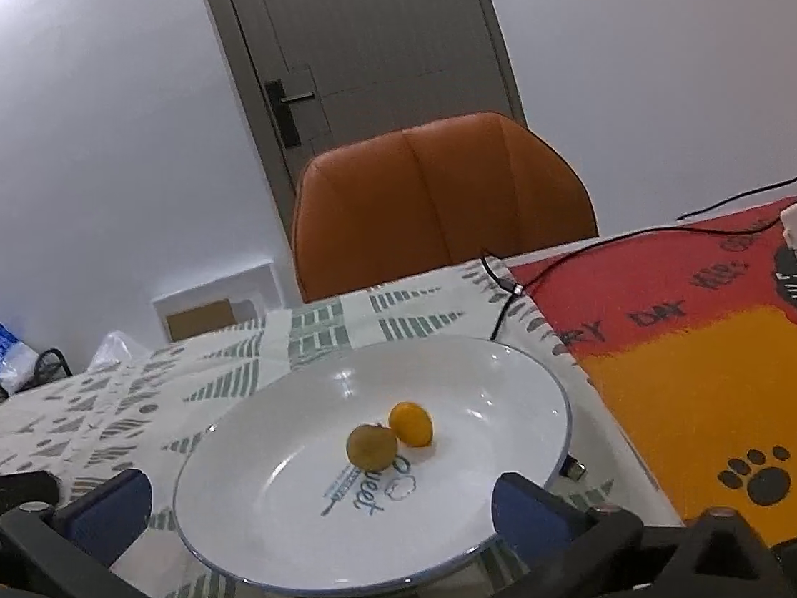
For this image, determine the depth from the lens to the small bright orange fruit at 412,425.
Estimated at 0.298 meters.
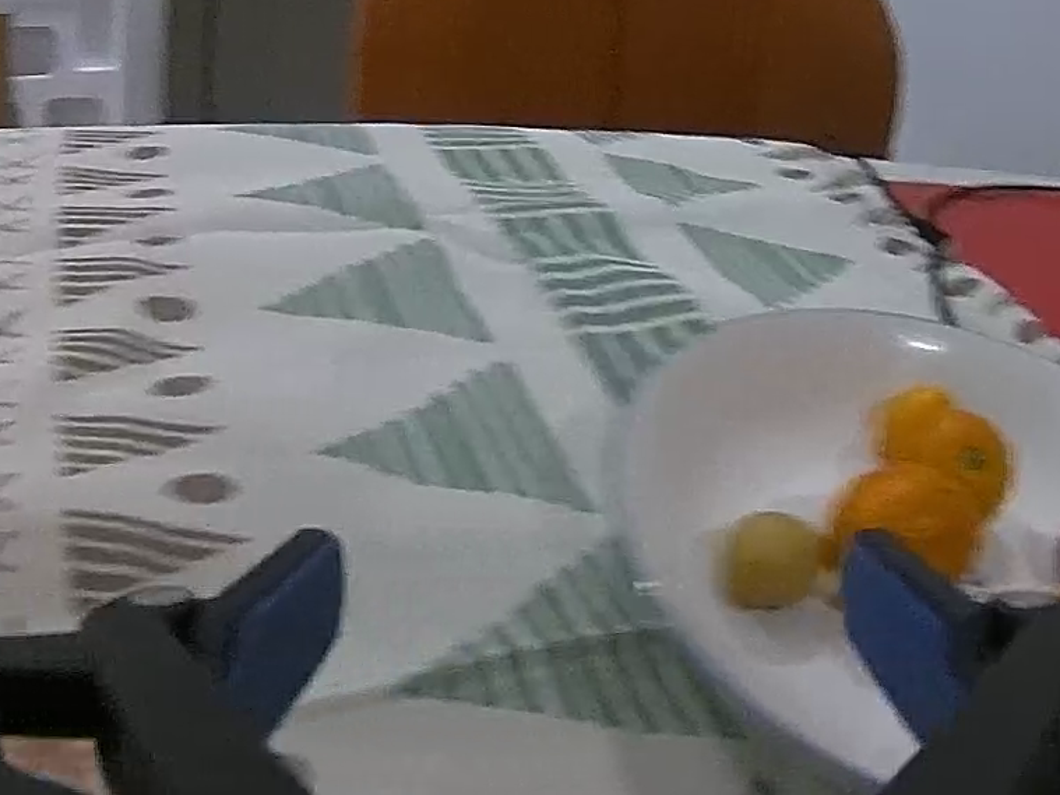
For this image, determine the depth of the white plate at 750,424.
Estimated at 0.313 meters.
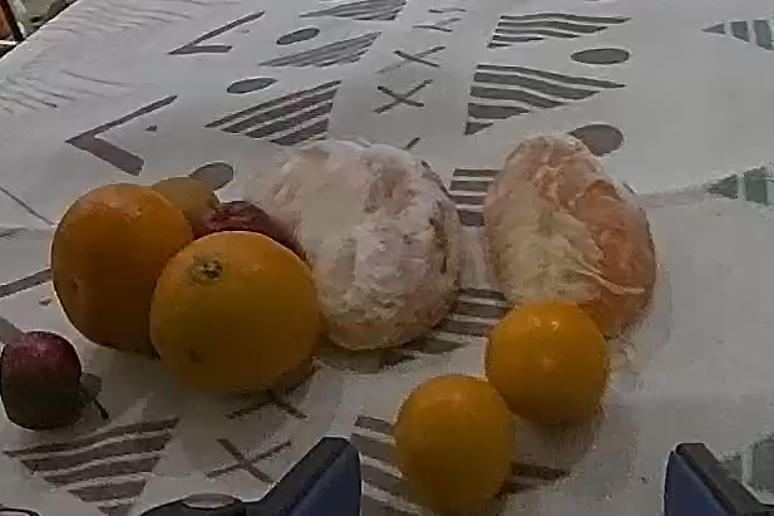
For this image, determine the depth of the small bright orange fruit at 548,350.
Estimated at 0.182 meters.
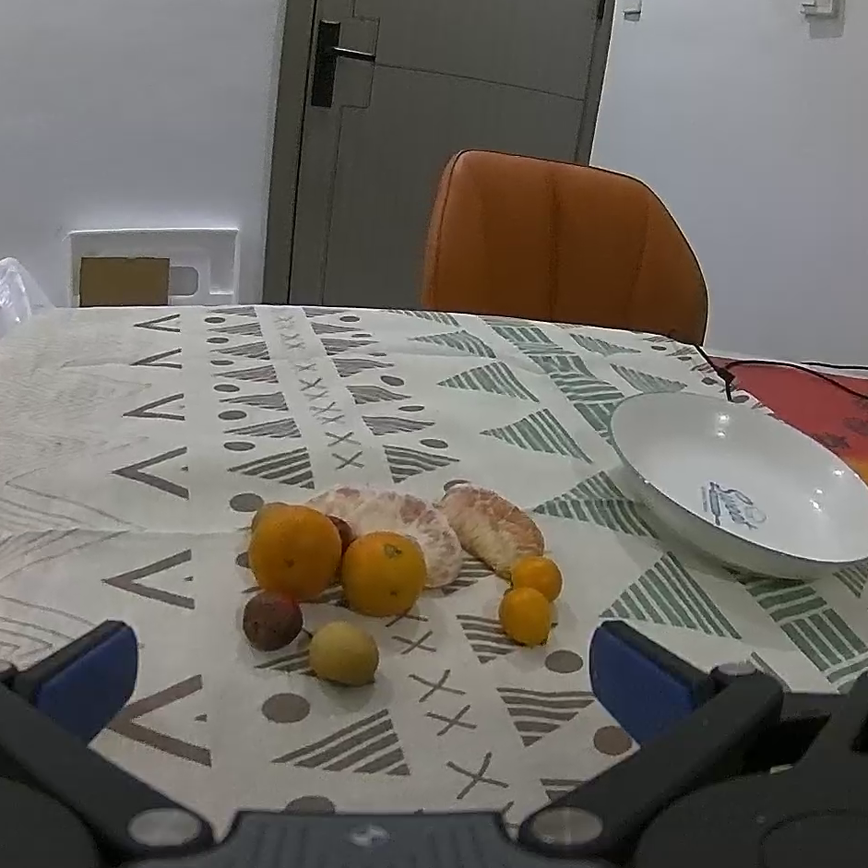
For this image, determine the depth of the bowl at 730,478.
Estimated at 0.454 meters.
